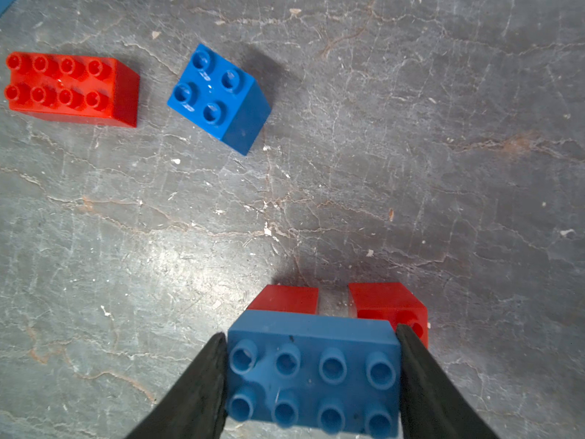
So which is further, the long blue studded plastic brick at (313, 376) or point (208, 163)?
point (208, 163)

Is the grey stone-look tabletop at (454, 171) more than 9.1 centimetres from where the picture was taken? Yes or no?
Yes.

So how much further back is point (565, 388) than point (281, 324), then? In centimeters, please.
3.9

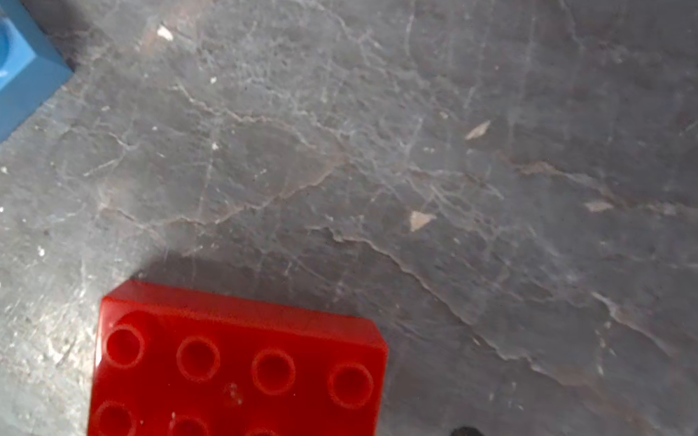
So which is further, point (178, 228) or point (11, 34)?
point (178, 228)

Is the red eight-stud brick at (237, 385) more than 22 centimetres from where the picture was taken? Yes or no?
No.

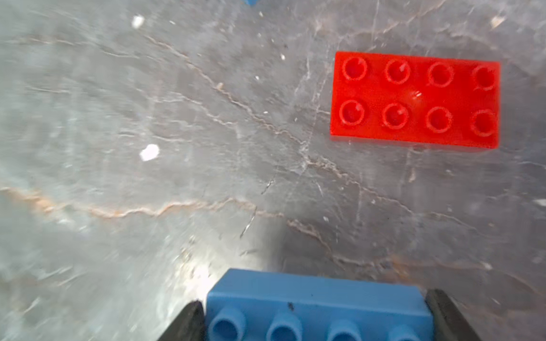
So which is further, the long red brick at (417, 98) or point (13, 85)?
point (13, 85)

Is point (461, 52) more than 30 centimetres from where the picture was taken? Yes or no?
No.

